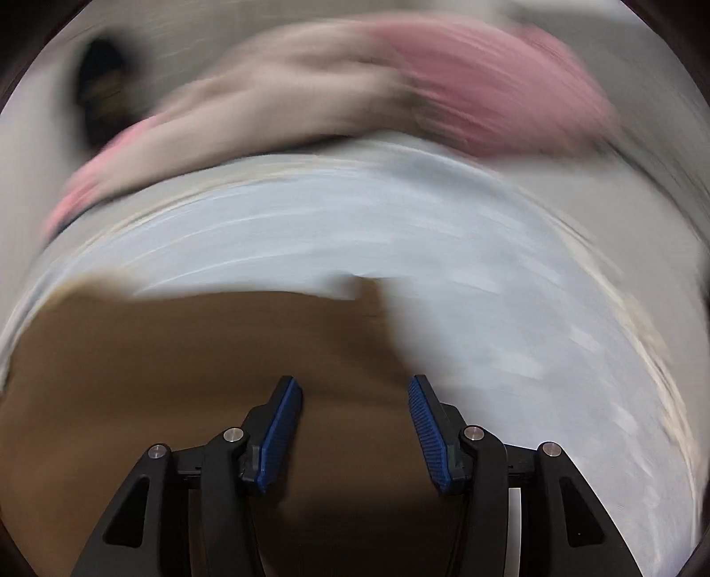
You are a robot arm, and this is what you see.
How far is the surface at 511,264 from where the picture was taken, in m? About 0.201 m from the camera.
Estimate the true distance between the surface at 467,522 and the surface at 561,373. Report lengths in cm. approx 14.7 cm
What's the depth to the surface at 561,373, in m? Roughly 0.141 m.
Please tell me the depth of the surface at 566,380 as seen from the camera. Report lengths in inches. 5.4 in from the camera.
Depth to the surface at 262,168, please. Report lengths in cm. 34.4 cm, roughly.
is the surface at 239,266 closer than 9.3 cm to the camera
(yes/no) no
